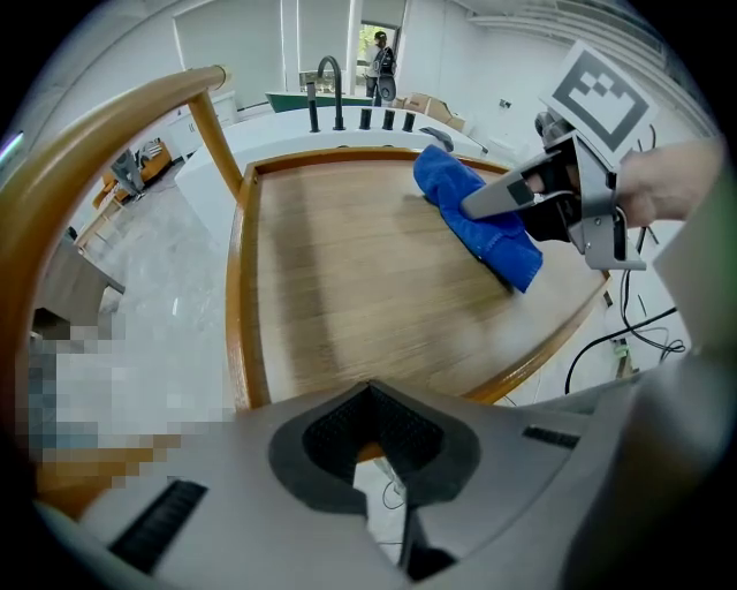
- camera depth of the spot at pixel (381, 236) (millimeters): 153
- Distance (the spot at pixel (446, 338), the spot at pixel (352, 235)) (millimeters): 117
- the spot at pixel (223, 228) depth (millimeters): 666
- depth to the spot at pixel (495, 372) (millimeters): 120
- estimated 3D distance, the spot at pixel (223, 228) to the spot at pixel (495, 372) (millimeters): 1046
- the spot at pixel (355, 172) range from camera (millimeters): 185
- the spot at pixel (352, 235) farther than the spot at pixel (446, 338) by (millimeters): 23
